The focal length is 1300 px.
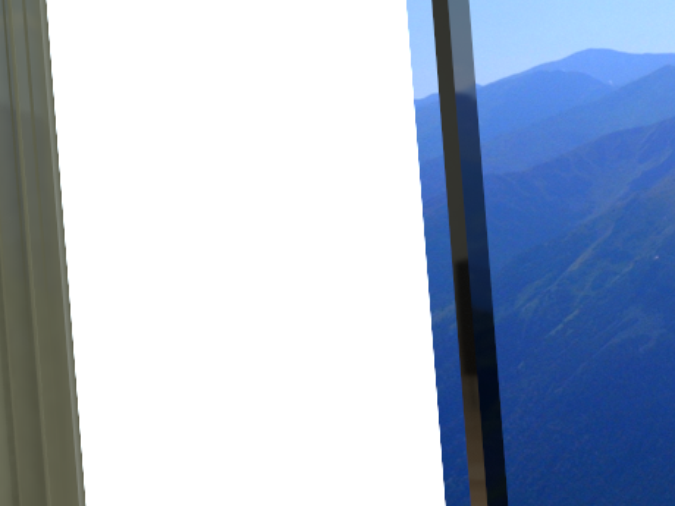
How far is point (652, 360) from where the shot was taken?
353 inches

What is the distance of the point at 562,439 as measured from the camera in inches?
360

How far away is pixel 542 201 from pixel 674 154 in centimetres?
98

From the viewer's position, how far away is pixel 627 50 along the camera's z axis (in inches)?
348

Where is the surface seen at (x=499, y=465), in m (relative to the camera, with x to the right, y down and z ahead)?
(0.38, 0.50, 3.06)

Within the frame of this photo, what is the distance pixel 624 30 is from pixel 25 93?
618 cm

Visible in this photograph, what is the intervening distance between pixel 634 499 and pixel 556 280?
1.62 m

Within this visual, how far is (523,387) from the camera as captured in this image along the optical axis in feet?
30.1

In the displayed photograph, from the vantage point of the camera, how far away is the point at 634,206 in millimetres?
8906

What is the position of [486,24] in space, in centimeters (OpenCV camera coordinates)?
(105, -161, 903)

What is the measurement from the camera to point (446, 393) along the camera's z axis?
9.16 m

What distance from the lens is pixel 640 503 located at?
9.06 m

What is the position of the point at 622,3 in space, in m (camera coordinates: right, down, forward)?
(1.98, -1.73, 8.82)

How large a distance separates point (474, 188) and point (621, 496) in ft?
21.6

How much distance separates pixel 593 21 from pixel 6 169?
6.14 meters

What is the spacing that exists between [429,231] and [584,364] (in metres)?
1.44

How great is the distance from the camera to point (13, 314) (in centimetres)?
355

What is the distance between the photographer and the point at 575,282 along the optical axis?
9063mm
